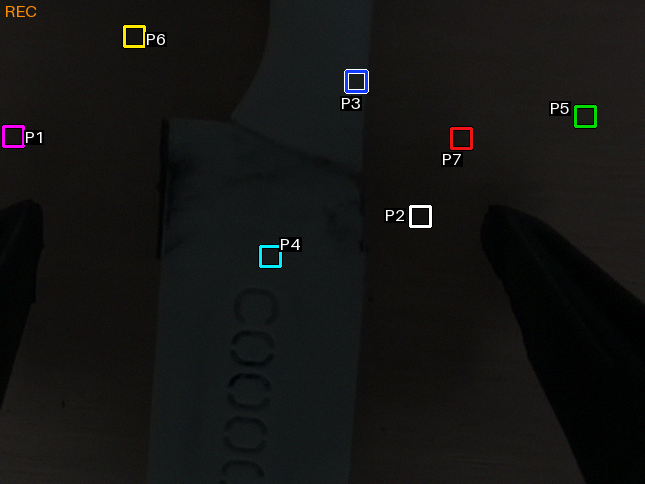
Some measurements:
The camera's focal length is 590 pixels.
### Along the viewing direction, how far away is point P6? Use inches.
5.5 inches

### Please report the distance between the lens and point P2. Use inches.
6.0 inches

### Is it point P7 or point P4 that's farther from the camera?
point P7

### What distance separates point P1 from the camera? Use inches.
5.4 inches

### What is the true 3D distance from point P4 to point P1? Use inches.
2.9 inches

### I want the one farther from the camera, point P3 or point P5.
point P5

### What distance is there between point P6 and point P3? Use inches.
2.2 inches

